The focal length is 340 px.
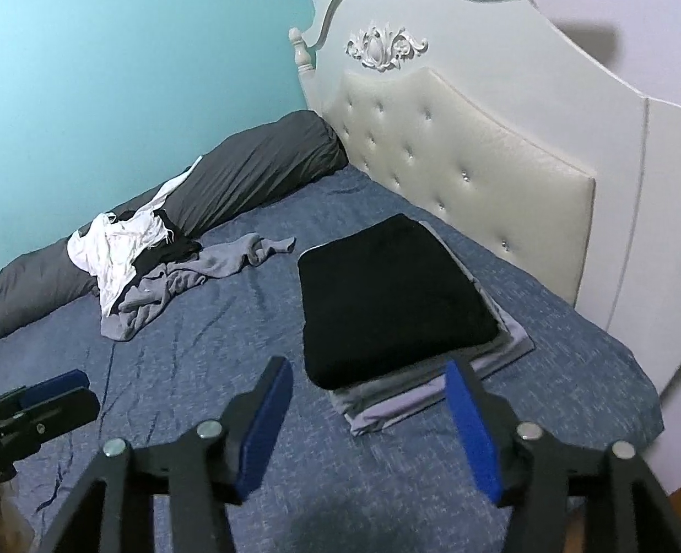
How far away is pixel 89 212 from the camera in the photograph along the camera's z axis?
117.7 cm

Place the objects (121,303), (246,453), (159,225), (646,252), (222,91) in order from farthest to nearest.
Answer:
(222,91), (159,225), (121,303), (646,252), (246,453)

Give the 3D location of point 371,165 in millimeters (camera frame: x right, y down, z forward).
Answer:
(86, -324, 946)

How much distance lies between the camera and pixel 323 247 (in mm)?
586

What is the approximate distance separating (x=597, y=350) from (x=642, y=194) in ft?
0.69

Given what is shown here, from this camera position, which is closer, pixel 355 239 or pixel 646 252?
pixel 646 252

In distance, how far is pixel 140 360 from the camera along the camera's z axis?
2.175 feet

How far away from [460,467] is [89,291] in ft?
4.18

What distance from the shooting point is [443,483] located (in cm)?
30.6

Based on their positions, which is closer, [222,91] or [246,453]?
[246,453]

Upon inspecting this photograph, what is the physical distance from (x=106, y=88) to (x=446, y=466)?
1.59 meters

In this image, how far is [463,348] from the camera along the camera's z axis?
1.174 ft

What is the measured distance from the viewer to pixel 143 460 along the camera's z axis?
0.220 ft

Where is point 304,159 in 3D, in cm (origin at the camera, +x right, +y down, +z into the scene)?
(-12.2, -38.0, 105.2)

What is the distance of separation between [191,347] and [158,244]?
18.40 inches

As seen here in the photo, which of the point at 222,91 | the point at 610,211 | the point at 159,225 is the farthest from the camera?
the point at 222,91

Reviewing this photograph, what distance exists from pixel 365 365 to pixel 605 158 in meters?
0.36

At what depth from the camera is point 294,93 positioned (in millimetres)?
1275

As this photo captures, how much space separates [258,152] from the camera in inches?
41.47

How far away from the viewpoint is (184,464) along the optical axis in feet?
0.21

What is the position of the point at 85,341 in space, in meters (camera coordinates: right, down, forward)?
(-0.766, 0.189, 0.784)

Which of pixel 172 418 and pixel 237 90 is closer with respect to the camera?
pixel 172 418

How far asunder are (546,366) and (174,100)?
146.2 centimetres
